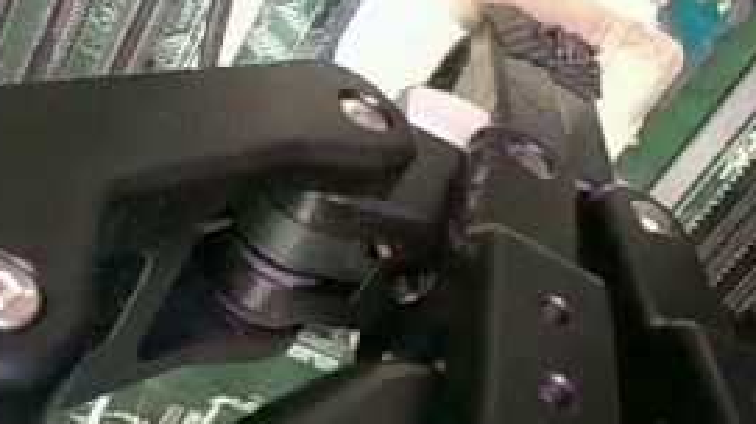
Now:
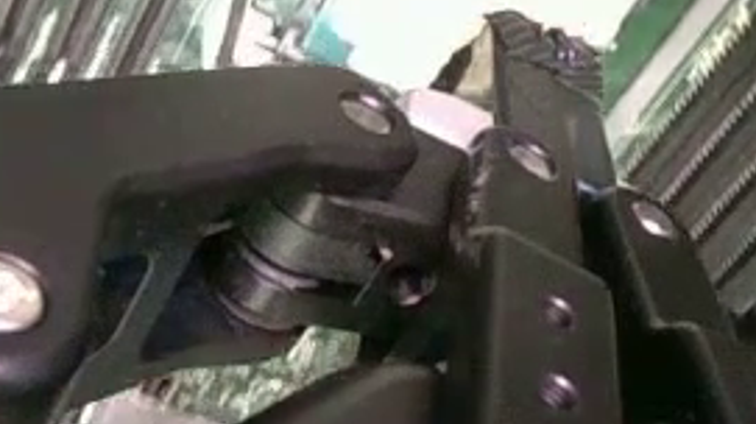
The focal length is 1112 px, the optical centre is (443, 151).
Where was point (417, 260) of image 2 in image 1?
moved
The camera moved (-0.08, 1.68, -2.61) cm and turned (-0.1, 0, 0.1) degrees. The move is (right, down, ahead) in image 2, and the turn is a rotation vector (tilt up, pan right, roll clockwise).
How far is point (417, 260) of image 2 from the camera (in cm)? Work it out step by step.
Same point in image 1: it moved, so can't triangulate
Depth ≈ 11.3 cm
